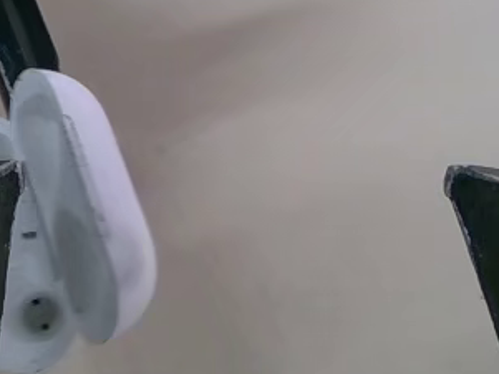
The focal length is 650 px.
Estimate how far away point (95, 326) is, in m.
0.11
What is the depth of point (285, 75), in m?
0.23
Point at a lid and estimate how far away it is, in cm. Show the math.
Location: (93, 222)
Endpoints: (38, 69), (130, 325)
Span in pixels = sqrt((130 - 38)^2 + (325 - 69)^2) = 272 px
True span ≈ 4.7 cm
Depth = focal length * true span / span in pixels = 650 * 4.7 / 272 = 11.2 cm
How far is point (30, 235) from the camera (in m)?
0.12
